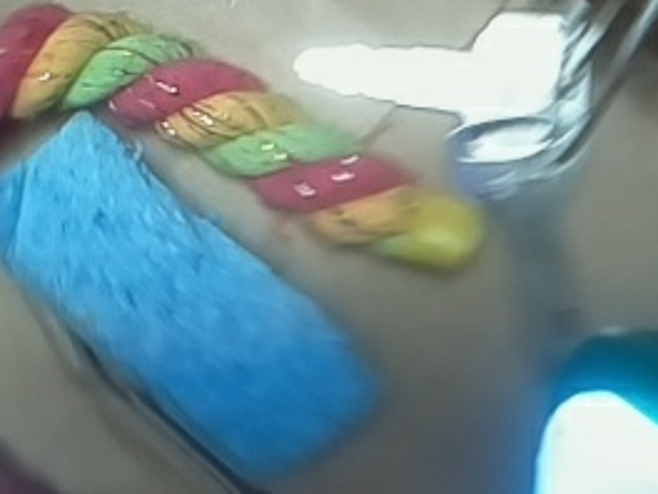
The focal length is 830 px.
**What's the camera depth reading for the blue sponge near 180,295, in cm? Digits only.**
12.8

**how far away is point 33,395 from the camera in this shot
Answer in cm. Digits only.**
14.6

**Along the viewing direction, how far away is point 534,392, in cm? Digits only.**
15.5

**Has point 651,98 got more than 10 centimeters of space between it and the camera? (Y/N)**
Y

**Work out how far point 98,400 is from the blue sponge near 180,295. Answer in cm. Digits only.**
3.2

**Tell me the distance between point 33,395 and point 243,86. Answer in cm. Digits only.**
6.6

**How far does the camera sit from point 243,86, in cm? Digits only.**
13.8

